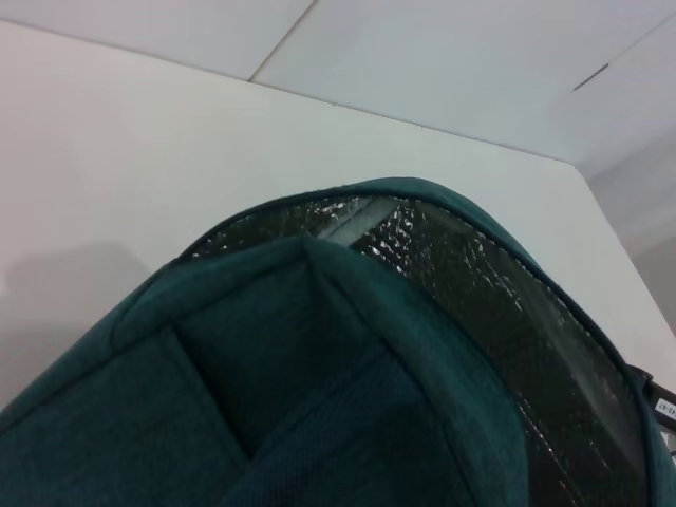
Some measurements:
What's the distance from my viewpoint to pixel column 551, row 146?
Somewhere near 0.832 m.

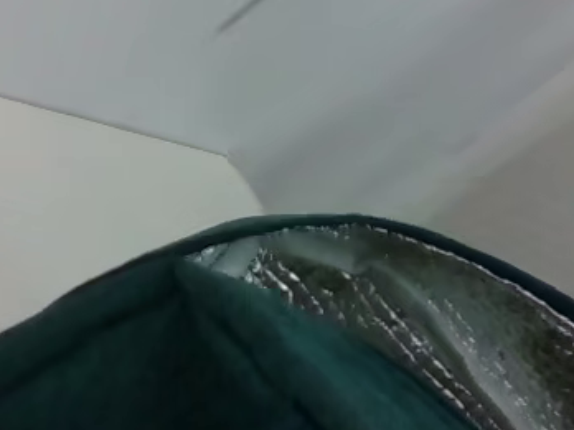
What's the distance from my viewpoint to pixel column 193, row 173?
Somewhere near 0.802 m.

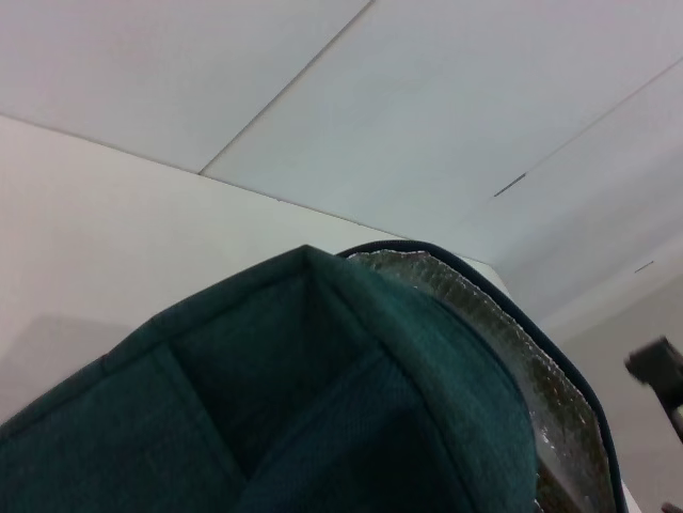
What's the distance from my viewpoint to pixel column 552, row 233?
Somewhere near 0.958 m.

